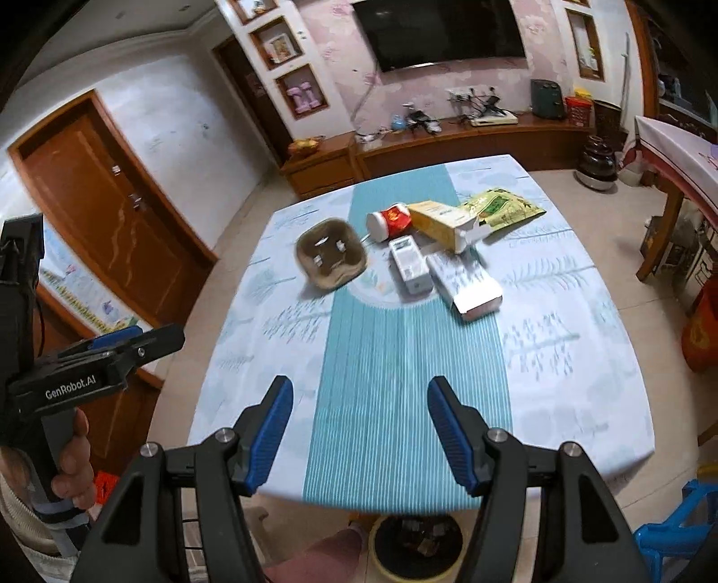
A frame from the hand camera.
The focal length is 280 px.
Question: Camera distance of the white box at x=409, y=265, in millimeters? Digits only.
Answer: 364

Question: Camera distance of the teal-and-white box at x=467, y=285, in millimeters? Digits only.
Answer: 326

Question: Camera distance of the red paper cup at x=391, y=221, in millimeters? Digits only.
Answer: 436

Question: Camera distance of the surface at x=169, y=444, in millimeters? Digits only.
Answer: 1172

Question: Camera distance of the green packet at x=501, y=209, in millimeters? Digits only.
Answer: 384

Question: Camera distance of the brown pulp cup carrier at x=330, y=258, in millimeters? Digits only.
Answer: 457

